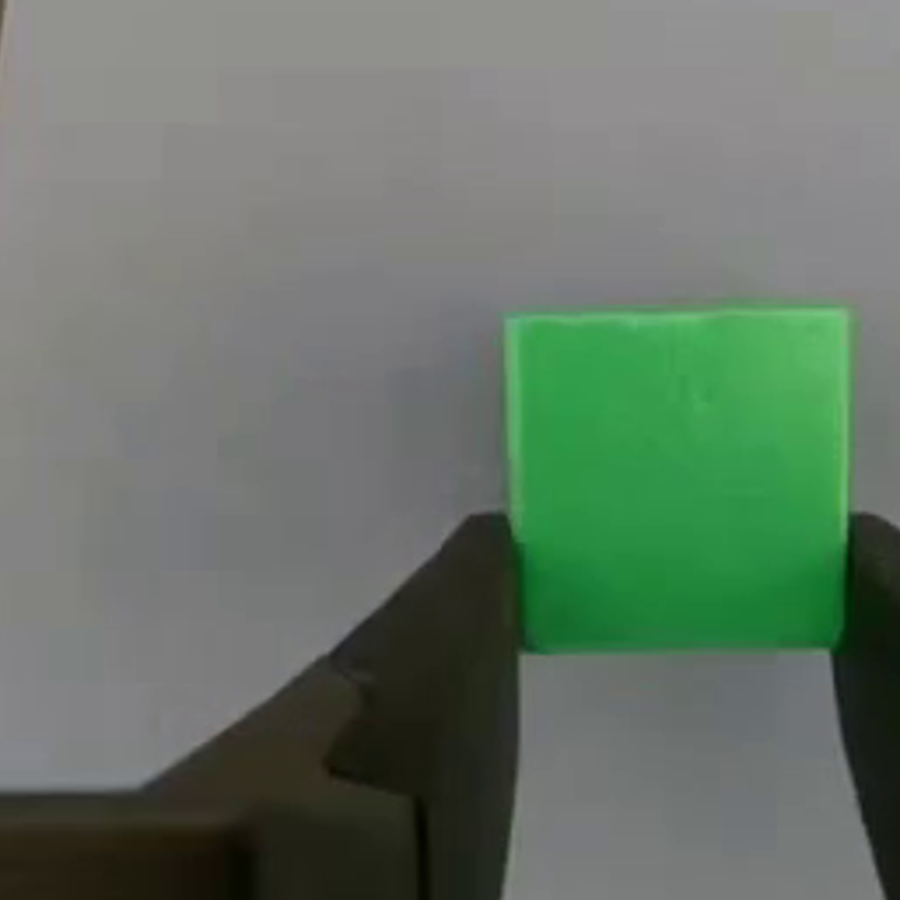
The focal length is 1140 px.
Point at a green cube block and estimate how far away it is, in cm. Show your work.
Position in the image: (674, 407)
Opposite edges: (509, 479), (845, 479)
Span in the image = 845 - 509 = 336 px
True span ≈ 2.9 cm
Depth = focal length * true span / span in the image = 1140 * 2.9 / 336 = 9.8 cm
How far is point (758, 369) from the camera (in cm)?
9.7
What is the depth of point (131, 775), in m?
0.139
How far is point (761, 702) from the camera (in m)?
0.134
